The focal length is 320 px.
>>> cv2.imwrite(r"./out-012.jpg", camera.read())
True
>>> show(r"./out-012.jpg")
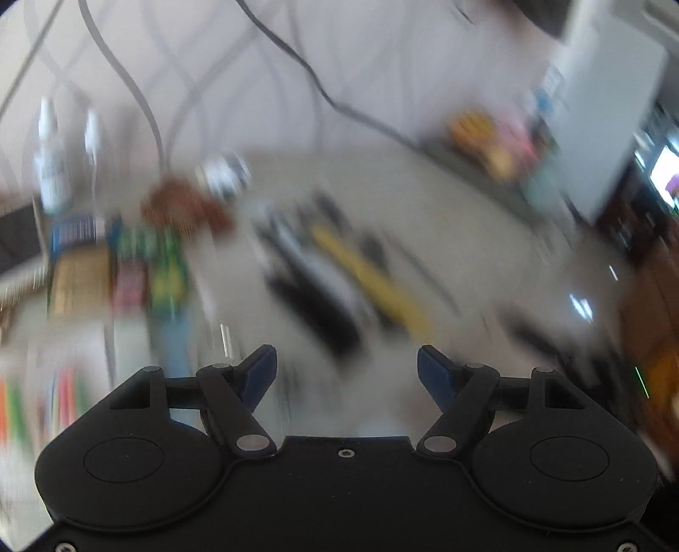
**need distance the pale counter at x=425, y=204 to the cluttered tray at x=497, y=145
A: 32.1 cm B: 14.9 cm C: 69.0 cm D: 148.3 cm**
A

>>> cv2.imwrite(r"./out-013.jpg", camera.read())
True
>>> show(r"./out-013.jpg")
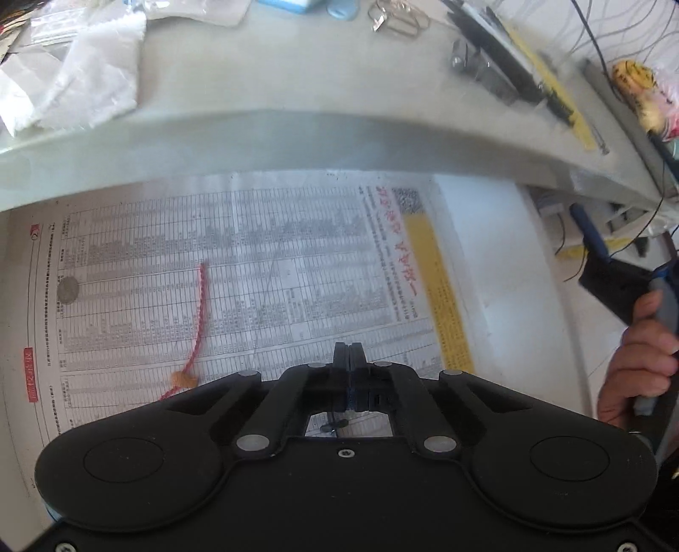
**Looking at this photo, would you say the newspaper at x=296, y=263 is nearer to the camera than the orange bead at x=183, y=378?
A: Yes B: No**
B

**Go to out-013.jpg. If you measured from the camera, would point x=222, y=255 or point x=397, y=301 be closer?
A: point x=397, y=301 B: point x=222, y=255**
B

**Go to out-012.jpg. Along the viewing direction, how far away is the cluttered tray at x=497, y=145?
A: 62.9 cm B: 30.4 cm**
A

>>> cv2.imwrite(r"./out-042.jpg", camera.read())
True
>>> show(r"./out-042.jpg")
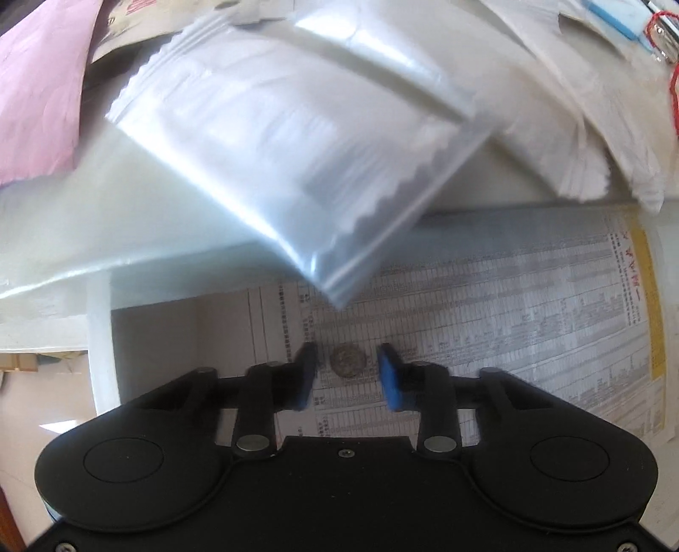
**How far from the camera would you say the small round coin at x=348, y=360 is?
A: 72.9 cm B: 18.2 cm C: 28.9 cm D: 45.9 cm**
B

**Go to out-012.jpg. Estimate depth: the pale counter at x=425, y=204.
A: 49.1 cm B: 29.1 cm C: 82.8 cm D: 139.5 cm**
A

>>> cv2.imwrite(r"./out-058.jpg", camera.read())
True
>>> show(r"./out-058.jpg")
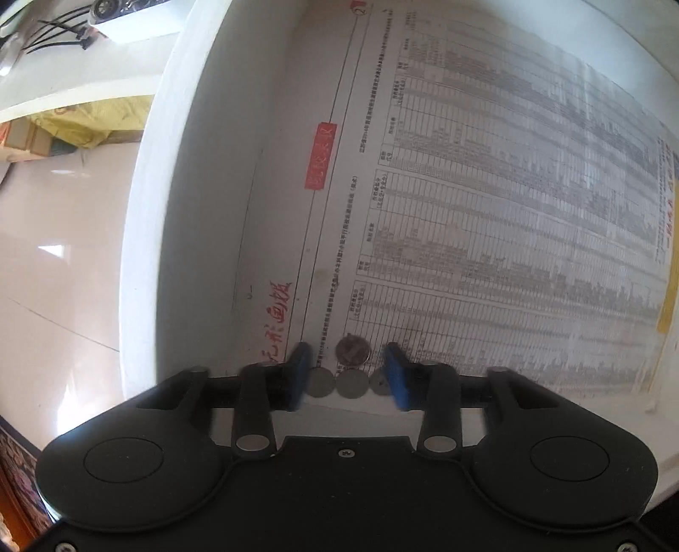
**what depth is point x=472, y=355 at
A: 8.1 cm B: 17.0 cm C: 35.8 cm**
B

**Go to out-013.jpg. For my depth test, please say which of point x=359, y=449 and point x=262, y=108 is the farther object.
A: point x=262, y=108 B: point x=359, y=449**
A

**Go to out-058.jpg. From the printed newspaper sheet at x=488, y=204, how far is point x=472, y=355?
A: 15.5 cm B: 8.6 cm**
B

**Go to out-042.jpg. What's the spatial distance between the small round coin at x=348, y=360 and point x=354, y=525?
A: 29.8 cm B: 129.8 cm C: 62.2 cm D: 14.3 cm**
D

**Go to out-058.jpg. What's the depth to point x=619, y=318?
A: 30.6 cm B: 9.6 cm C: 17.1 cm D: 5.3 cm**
C

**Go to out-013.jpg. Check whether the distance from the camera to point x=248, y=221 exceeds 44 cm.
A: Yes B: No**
B

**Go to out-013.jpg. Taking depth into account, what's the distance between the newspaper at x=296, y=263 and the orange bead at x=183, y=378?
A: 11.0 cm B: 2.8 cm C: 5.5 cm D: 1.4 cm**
A

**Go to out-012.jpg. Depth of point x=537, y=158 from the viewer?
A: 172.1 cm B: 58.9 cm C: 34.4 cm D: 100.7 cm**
B

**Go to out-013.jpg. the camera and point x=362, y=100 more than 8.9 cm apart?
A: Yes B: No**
A

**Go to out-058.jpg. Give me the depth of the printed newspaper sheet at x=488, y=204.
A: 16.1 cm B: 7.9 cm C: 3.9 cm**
A

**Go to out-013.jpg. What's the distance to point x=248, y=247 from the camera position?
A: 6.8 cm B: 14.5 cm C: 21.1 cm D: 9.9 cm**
C

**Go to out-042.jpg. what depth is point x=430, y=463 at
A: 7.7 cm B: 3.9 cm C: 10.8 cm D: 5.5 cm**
D

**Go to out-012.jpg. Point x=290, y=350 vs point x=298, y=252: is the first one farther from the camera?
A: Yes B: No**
B

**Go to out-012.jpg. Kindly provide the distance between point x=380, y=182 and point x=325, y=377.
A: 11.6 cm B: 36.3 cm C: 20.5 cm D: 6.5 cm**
B

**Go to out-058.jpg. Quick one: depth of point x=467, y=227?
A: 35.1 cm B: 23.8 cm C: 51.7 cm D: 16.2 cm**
D

